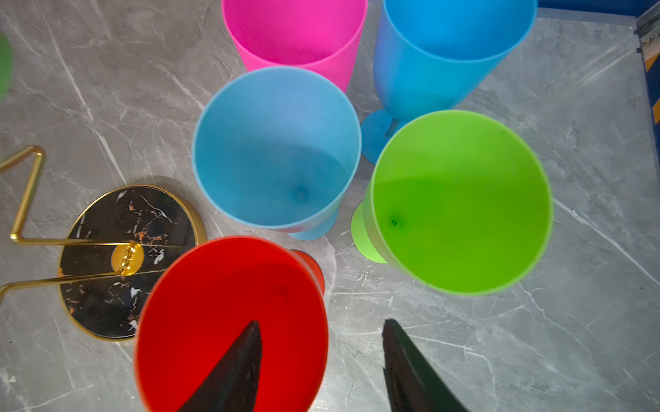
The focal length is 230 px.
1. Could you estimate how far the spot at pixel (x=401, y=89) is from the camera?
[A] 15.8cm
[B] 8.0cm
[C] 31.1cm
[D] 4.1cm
A
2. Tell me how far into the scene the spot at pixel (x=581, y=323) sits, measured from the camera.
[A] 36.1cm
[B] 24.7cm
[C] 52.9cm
B
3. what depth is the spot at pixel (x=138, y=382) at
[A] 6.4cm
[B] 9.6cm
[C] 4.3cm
B
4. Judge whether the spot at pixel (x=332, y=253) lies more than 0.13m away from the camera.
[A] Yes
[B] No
A
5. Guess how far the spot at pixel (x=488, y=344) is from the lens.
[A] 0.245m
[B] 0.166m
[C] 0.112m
A
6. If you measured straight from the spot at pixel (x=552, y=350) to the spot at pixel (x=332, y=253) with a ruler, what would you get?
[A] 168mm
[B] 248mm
B
